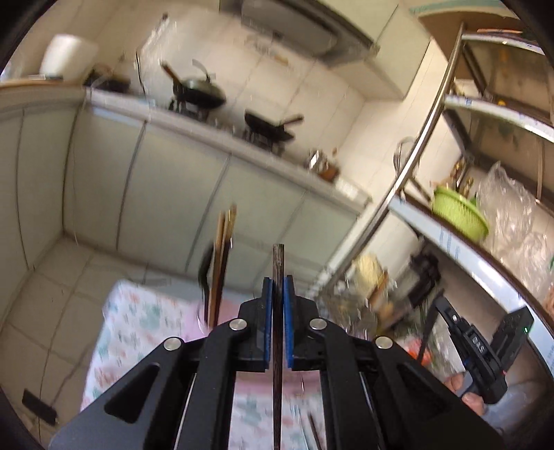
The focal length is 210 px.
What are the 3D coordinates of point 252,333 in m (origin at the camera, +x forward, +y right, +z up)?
(0.077, -0.010, -0.042)

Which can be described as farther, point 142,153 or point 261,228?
point 261,228

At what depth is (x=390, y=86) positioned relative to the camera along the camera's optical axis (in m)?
0.956

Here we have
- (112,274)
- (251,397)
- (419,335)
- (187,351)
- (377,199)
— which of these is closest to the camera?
(187,351)

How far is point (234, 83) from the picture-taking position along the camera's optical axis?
1.107m

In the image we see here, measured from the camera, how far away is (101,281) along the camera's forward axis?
28.57 inches

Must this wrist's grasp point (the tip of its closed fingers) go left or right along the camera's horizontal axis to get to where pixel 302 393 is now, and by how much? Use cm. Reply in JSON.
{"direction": "right", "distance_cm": 5.1}

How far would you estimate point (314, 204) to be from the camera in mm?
1036

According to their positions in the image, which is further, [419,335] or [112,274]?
[112,274]

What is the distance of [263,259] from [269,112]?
0.940m

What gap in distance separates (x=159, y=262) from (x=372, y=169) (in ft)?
4.297

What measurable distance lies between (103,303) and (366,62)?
1.786m

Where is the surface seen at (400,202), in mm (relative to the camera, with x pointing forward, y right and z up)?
(511, 336, 70)

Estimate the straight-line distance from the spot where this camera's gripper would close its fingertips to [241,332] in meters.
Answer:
0.058

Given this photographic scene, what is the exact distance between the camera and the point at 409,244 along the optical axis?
0.827 meters

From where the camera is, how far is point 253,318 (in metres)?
0.086

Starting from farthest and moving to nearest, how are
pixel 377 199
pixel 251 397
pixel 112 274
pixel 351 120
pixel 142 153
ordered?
pixel 351 120 → pixel 377 199 → pixel 112 274 → pixel 142 153 → pixel 251 397

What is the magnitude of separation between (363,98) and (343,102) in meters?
0.198

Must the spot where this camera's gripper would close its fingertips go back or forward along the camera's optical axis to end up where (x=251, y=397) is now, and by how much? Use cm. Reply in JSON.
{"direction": "forward", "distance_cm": 15.3}

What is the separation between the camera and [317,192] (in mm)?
1004

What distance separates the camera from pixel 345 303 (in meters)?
0.596

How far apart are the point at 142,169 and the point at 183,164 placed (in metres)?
0.183

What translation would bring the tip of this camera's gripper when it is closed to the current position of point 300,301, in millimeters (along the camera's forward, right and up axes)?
(-32, 11, 0)

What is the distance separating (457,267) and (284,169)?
2.704 feet

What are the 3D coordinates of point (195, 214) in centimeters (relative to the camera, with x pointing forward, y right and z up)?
(89.9, -36.2, 6.2)

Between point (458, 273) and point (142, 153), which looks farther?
point (142, 153)

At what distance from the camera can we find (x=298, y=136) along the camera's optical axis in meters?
1.397
